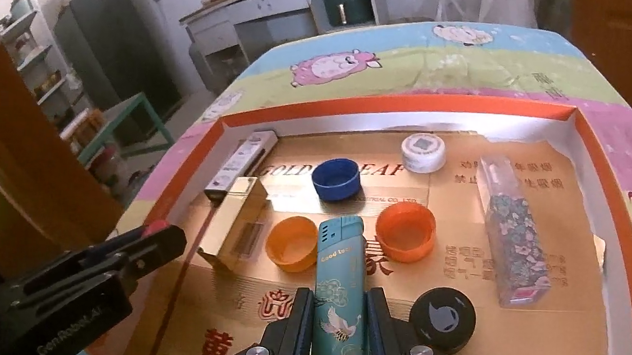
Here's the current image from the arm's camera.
- What is the true 3D distance from the teal lighter at x=338, y=353 to the white cap at x=423, y=152? Measure in mm. A rough figure will do.
- 131 mm.
- What is the true 3D distance from the blue cap at x=335, y=178 to the black cap at x=442, y=316? Measure in mm. A rough figure will do.
- 112 mm.
- Let's figure out how wide the blue cap at x=335, y=178 is. Measure in mm. A rough figure will do.
- 30 mm.
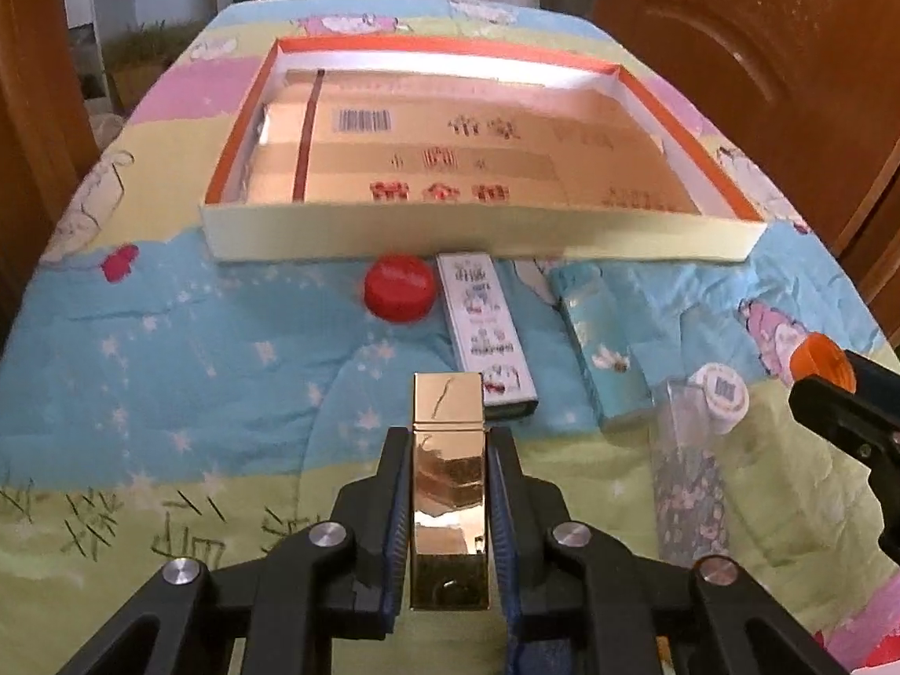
- What is the true 3D distance from the cartoon-printed quilt at x=179, y=404 to the red cap at x=401, y=287? Measure in mm. A rough figure will do.
- 100 mm.
- Let's figure out how wide the red cap at x=401, y=287 is. Measure in mm. A rough figure will do.
- 30 mm.
